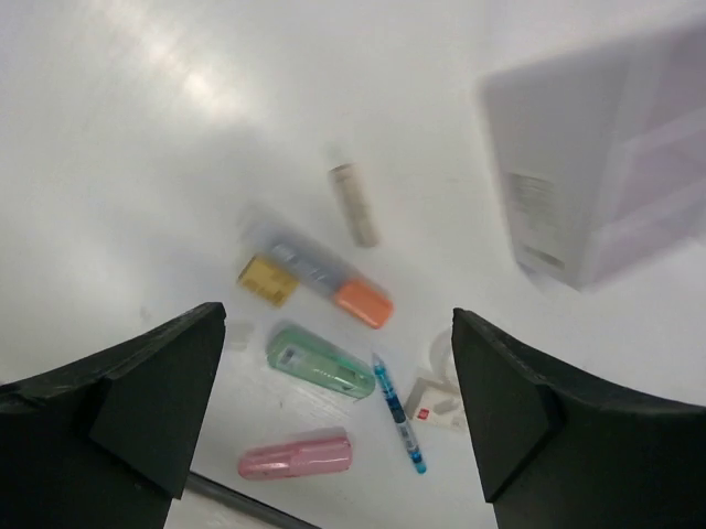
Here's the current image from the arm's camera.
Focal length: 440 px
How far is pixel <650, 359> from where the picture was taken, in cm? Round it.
Roughly 41 centimeters from the viewpoint.

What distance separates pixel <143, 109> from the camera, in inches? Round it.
10 inches from the camera.

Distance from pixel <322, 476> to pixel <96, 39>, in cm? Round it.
That's roughly 33 centimeters.

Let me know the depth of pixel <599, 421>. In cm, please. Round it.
It's 6 centimeters away.

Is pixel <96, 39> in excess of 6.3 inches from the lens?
yes

